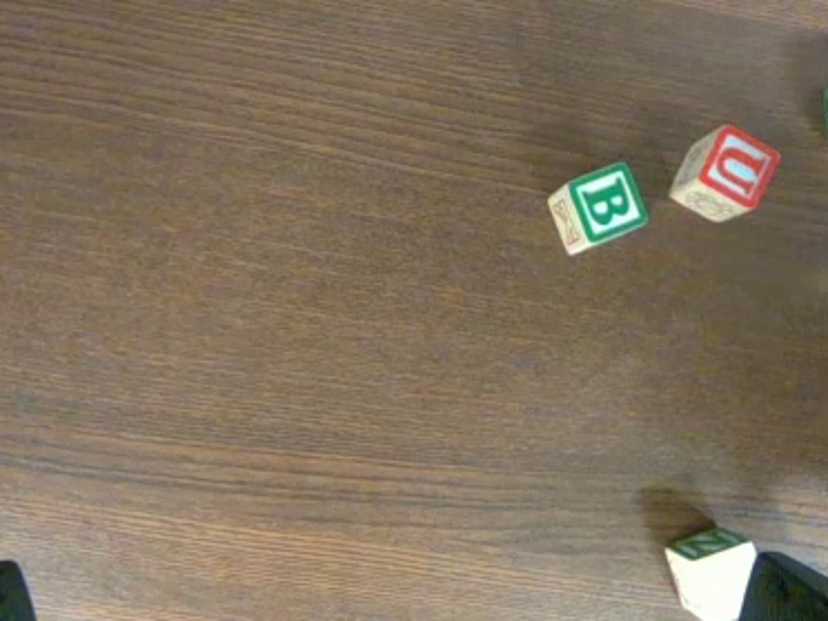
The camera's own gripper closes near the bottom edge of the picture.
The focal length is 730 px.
The gripper's remaining advance to be level with the block near (731,161) is 25.5 cm.
Centering the tool tip on the block near (731,161) calls for a sideways translation of 15.2 cm right.
